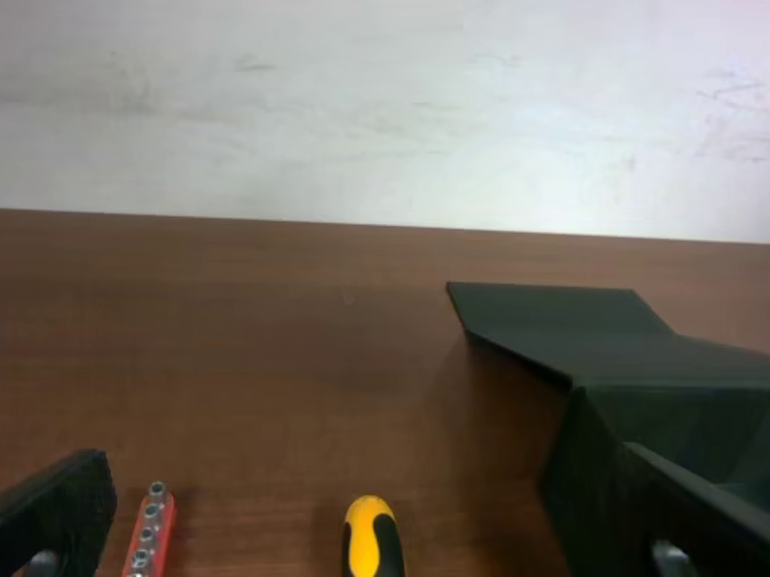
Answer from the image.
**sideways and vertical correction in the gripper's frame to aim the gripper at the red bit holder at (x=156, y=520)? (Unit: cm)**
10.0 centimeters to the left; 13.9 centimeters down

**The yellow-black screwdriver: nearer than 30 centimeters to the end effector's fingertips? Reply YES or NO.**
YES

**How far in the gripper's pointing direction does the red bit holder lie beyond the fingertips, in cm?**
~10.5 centimeters

